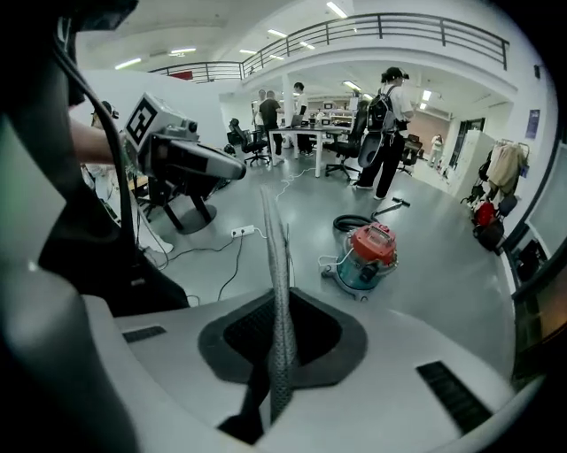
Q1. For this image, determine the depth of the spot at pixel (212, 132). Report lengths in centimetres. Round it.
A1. 305

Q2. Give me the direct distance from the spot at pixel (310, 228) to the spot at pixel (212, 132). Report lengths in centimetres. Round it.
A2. 385

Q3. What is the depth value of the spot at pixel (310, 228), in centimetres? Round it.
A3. 129

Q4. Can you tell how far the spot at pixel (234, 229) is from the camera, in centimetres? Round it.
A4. 130

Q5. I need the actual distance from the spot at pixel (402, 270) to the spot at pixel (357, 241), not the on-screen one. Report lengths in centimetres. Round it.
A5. 74

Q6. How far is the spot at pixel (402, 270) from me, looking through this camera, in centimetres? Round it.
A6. 86

